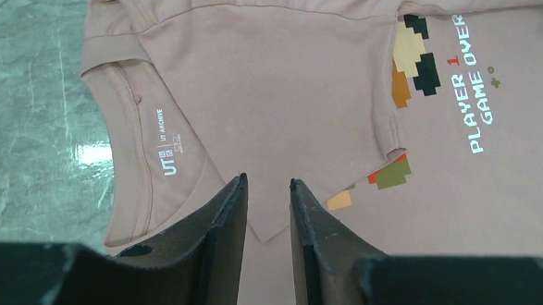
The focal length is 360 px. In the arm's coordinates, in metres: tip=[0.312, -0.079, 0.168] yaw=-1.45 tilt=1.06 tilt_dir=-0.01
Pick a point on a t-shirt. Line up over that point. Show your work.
T-shirt: at (400, 76)
Where the gripper would land: (235, 194)
Error right in the picture ≈ 0.151 m
Error up in the picture ≈ 0.113 m
Picture right, in the arm's axes = (cos(yaw), sin(yaw)) = (cos(-1.45), sin(-1.45)) = (0.121, -0.993)
Picture up, in the arm's axes = (-sin(yaw), cos(yaw)) = (0.993, 0.121)
Move = error right × picture right + error up × picture up = 0.151 × (0.121, -0.993) + 0.113 × (0.993, 0.121) = (0.130, -0.136) m
New position = tip + move = (0.312, -0.079) + (0.130, -0.136) = (0.442, -0.215) m
Length of the move = √(0.130² + (-0.136)²) = 0.188 m
Lined up already (within 0.02 m)? 0.188 ≥ 0.02, so no
